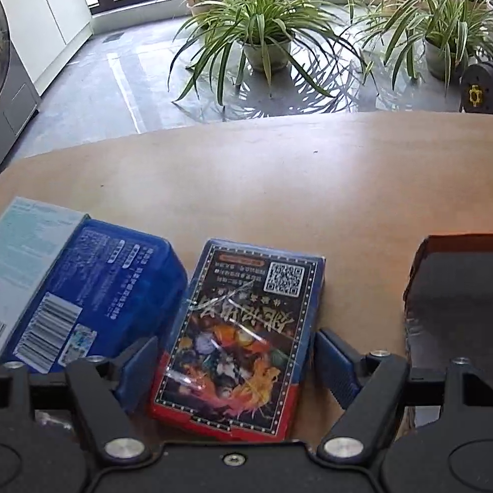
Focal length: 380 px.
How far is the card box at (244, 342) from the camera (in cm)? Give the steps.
Actual size ≈ 5.7 cm
Opposite edges: (173, 326), (307, 356)
Apparent size = √((307 − 173)² + (356 − 326)²) = 137 px
Depth = focal length × actual size / apparent size = 380 × 5.7 / 137 = 15.8 cm
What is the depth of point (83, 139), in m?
0.954
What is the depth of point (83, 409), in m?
0.068
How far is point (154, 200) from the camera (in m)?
0.230
